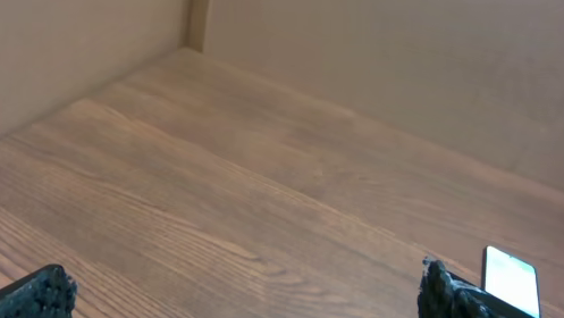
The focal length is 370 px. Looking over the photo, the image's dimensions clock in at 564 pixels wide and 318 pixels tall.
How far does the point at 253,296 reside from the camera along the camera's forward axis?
464 mm

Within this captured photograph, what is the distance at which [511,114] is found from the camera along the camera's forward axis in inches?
32.68

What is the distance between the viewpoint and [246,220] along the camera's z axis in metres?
0.561

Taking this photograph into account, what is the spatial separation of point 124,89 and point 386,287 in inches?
24.95

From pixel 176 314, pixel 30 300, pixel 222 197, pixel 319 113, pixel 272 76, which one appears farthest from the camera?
pixel 272 76

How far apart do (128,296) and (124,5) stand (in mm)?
593

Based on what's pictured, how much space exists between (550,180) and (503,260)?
36.1 cm

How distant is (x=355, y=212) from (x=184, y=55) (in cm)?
63.1

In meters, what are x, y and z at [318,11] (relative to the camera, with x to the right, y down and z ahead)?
(0.082, -0.339, 0.854)

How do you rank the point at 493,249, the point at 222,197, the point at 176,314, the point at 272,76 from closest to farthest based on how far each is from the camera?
the point at 176,314 → the point at 222,197 → the point at 493,249 → the point at 272,76

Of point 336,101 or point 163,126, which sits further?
point 336,101

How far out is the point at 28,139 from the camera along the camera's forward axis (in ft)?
1.895

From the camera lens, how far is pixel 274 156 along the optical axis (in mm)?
708

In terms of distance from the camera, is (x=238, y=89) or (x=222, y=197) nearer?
(x=222, y=197)

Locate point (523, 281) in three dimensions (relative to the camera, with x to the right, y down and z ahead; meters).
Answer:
(0.373, 0.189, 0.601)

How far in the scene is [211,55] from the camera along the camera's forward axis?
100.1 cm

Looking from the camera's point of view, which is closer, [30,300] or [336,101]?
[30,300]

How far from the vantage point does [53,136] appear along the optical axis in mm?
598

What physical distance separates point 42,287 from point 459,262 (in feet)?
2.084

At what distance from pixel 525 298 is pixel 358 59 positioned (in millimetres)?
564

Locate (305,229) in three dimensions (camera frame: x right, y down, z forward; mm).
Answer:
(36, 109, 577)

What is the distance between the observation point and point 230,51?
978 mm

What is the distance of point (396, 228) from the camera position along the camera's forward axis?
0.633 metres
